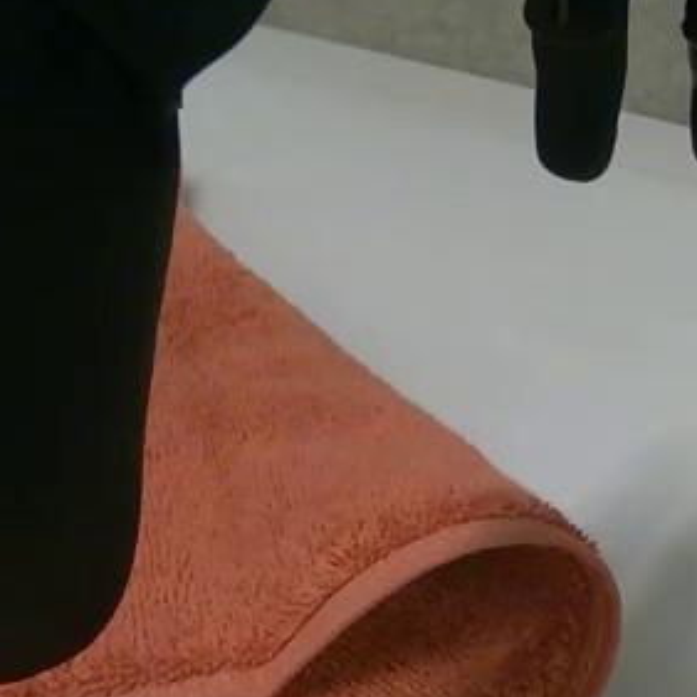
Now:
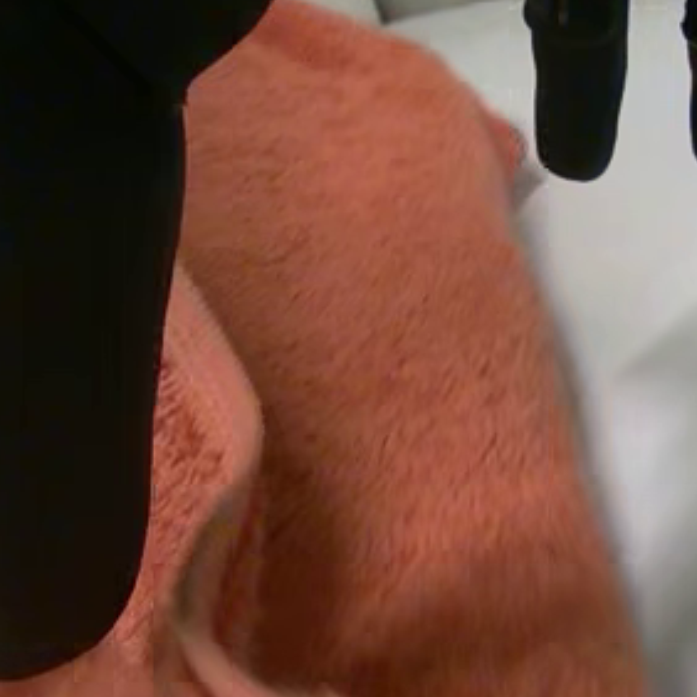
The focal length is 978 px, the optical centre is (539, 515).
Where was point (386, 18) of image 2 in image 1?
hidden
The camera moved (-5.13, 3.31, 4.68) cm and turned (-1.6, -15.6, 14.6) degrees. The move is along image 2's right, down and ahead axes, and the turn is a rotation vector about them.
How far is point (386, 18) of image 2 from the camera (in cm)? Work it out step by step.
Same point in image 1: hidden, so can't triangulate
Depth by eye ≈ 91.0 cm
